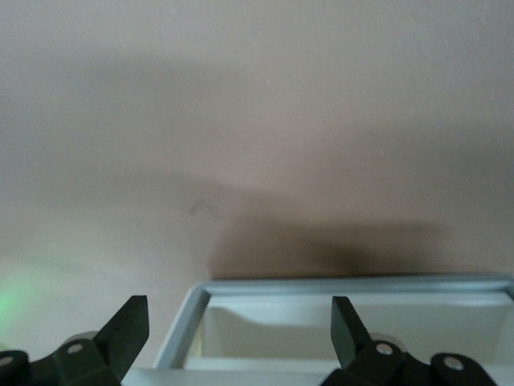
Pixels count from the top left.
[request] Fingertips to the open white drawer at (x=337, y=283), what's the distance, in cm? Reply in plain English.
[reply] 13.8 cm in a straight line.
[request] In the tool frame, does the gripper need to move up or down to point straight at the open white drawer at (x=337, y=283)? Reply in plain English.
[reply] Move the gripper down.
